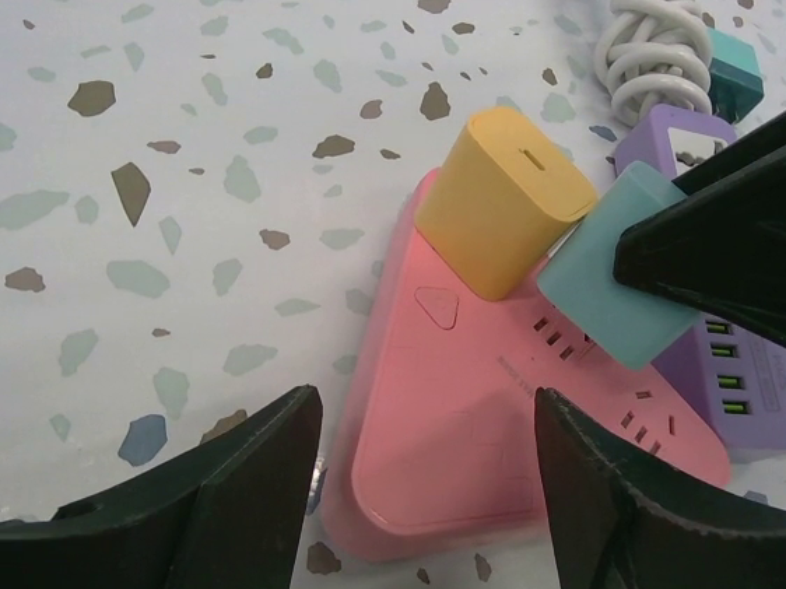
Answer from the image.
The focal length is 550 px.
**Suppose a laser rangefinder on the camera measures both. Which reflection returns sooner, the teal plug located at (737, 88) or the pink power strip located at (434, 466)?**
the pink power strip

**Which direction, right or left, do you sweep the teal plug to get it farther from the gripper, as the camera sees it?**
right

**Which way, right or left in the image, would the pink power strip located at (434, 466) be shoved if the teal plug were pushed straight into it?**
left

**Which edge of the image, right or left, should be trimmed inward to remove the pink power strip located at (434, 466) while keeping the purple power strip located at (737, 378)?**
left

**If the teal plug is ranked as more distant from the camera than the purple power strip located at (737, 378), is that ranking correct or wrong?**
correct

